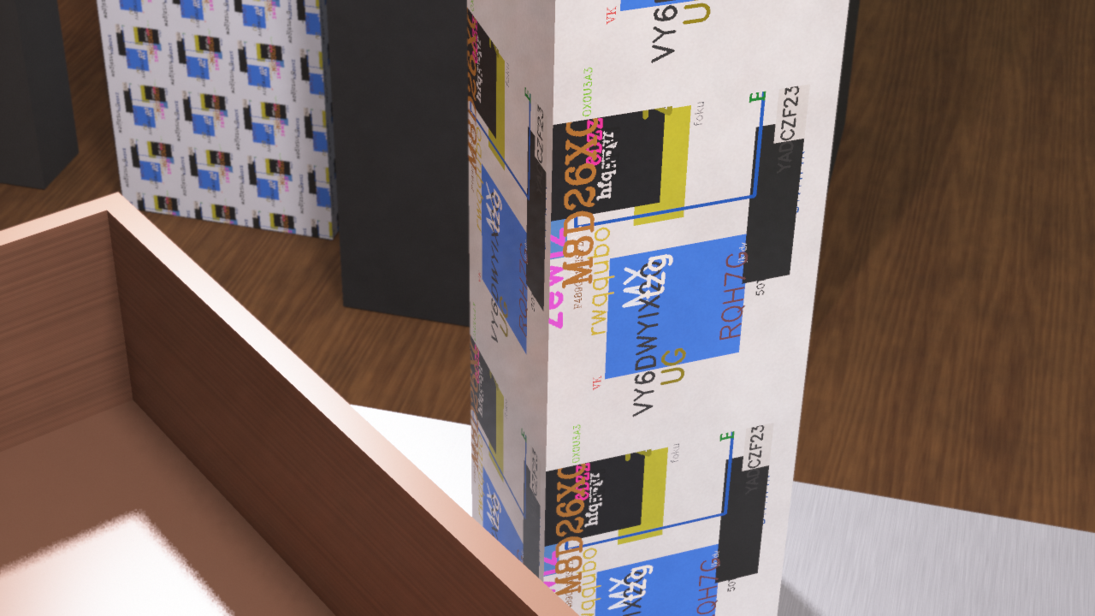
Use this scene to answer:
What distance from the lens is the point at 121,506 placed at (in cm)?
56.3

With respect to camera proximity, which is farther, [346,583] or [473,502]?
[473,502]

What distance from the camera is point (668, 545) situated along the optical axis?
0.497 meters

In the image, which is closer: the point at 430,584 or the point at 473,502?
the point at 430,584

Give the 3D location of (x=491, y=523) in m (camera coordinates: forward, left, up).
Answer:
(0.531, 0.016, -0.061)

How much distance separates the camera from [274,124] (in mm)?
2340

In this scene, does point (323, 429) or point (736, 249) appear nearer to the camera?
point (736, 249)

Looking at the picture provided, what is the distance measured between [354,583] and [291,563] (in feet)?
0.131

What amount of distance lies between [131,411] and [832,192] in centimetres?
201.8

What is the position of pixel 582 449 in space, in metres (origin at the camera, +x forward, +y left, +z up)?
(0.467, -0.009, -0.035)

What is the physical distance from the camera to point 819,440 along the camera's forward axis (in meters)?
2.096

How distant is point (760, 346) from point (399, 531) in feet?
0.335

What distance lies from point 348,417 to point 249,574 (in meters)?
0.081

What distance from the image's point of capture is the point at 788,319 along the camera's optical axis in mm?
467

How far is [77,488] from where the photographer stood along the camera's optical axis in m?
0.570

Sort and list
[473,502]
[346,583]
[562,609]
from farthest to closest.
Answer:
[473,502]
[346,583]
[562,609]

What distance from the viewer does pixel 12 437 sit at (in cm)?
58.4

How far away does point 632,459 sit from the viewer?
1.559 ft

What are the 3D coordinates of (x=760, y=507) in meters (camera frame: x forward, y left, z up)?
(0.501, -0.057, -0.053)

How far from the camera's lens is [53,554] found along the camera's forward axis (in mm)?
545

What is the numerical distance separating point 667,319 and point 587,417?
1.27 inches

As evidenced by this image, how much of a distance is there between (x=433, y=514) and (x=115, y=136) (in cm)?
204.7

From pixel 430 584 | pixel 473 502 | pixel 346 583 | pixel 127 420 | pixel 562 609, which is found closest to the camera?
pixel 562 609
